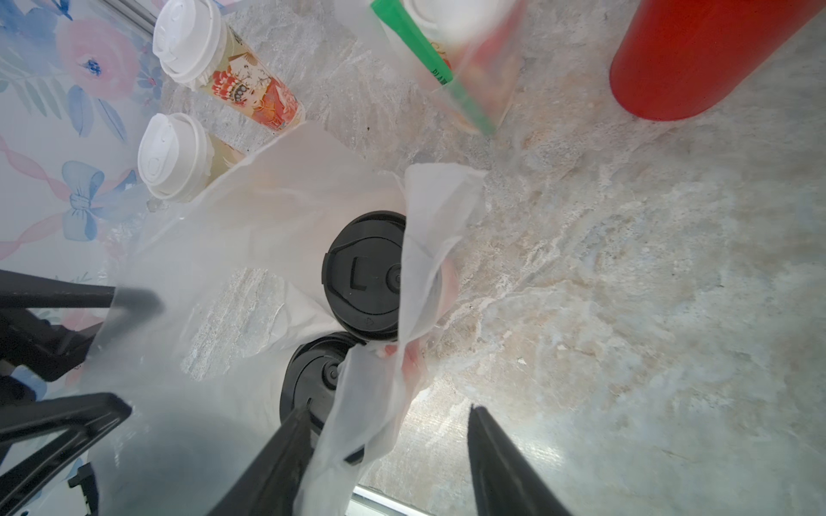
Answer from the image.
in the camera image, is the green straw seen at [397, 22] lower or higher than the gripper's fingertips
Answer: higher
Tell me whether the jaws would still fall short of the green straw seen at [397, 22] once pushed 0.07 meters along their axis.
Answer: yes
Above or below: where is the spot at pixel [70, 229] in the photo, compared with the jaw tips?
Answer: above
